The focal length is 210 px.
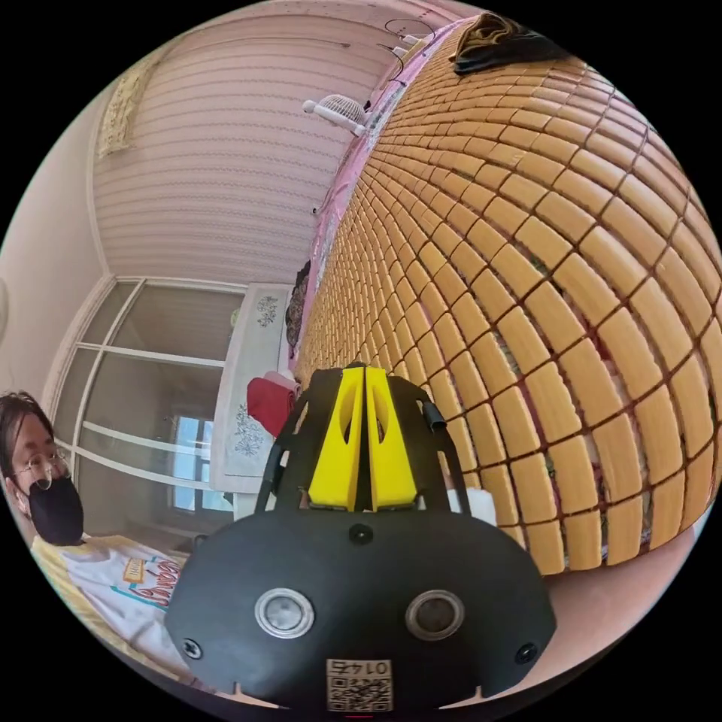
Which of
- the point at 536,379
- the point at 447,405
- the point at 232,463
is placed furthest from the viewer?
the point at 232,463

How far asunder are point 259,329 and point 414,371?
164.0 cm

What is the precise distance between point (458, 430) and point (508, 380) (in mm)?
48

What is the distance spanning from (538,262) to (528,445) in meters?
0.096

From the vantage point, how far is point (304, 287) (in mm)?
1193

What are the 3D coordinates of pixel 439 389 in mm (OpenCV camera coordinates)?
(57, 15, 150)

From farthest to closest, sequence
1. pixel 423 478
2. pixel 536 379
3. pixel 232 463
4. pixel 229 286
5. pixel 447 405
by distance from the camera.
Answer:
pixel 229 286, pixel 232 463, pixel 447 405, pixel 536 379, pixel 423 478

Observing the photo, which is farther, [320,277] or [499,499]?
[320,277]

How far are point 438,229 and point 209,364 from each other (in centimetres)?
177.3

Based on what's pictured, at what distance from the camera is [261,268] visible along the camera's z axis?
168.0 cm

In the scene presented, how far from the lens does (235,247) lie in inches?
57.89

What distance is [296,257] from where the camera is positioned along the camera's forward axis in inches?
65.19

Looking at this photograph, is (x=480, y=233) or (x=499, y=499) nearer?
(x=499, y=499)

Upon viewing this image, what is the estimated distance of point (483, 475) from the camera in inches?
4.12

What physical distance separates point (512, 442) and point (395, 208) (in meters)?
0.304

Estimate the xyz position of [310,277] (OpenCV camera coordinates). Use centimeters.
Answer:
(-28.9, -50.9, 108.9)

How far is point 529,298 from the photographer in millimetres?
89

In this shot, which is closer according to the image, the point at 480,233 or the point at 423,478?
the point at 423,478

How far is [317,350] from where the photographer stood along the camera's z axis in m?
0.619

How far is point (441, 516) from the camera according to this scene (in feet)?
0.154

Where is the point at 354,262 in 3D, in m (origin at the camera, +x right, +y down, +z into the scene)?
(-0.017, -0.210, 0.388)

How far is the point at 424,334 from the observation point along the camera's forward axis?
173 millimetres

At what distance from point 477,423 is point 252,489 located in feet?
4.346
